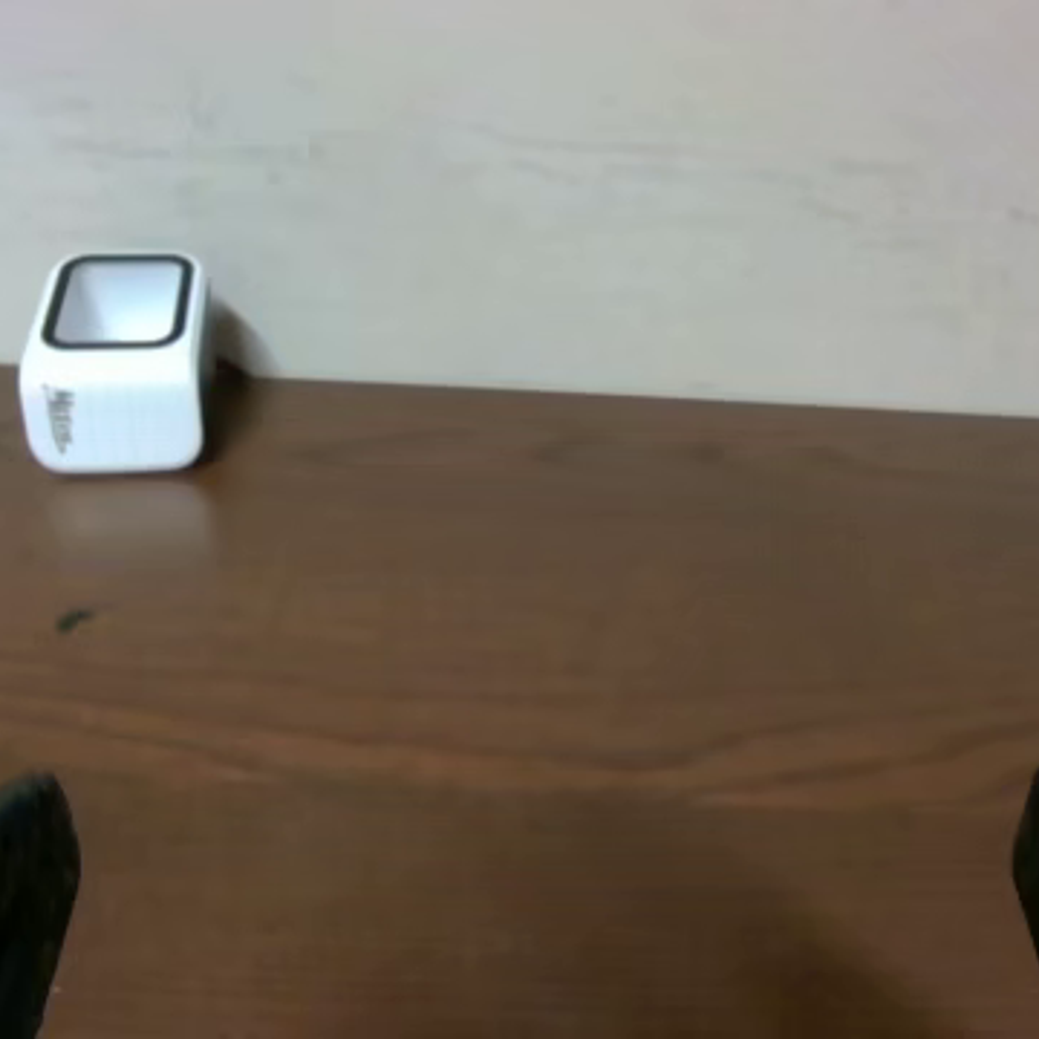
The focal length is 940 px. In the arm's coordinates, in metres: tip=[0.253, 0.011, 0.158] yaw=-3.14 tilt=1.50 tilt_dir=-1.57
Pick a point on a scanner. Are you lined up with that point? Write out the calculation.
Scanner: pixel (114, 359)
Spot straight below the gripper: below the image
Error right in the image ≈ -0.208 m
Error up in the image ≈ 0.370 m
Image right, in the arm's axes = (cos(yaw), sin(yaw)) = (cos(-3.14), sin(-3.14)) = (-1.000, -0.002)
Image up, in the arm's axes = (-sin(yaw), cos(yaw)) = (0.002, -1.000)
Move = error right × image right + error up × image up = -0.208 × (-1.000, -0.002) + 0.370 × (0.002, -1.000) = (0.209, -0.370) m
Goal = tip + move = (0.253, 0.011) + (0.209, -0.370) = (0.462, -0.359) m
Length of the move = √(0.209² + (-0.370)²) = 0.425 m
Lined up (within 0.02 m)? 0.425 ≥ 0.02, so no
